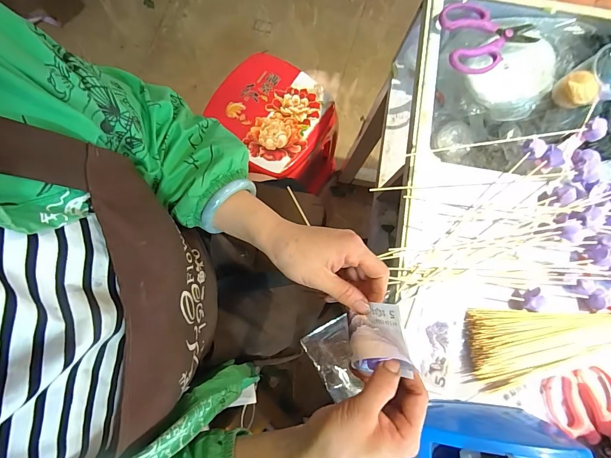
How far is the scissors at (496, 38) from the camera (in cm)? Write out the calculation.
Edge pixels: (438, 25), (531, 26)
True size across the line of sight ≈ 14.2 cm
Size in the image = sqrt((531 - 438)^2 + (26 - 25)^2) = 93 px
Focal length ≈ 340 px
Depth = focal length * true size / size in the image = 340 * 14.2 / 93 = 51.9 cm
